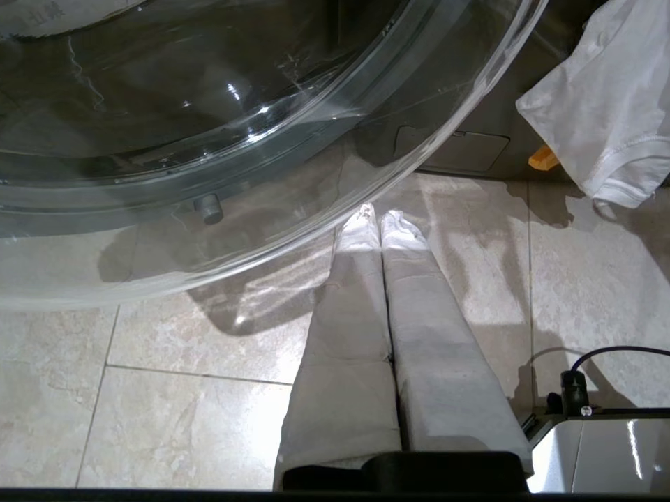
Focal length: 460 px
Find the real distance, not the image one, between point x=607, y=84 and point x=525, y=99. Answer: roughly 0.093 m
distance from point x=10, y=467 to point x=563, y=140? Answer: About 0.912 m, straight-line.
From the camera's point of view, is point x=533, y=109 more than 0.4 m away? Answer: yes
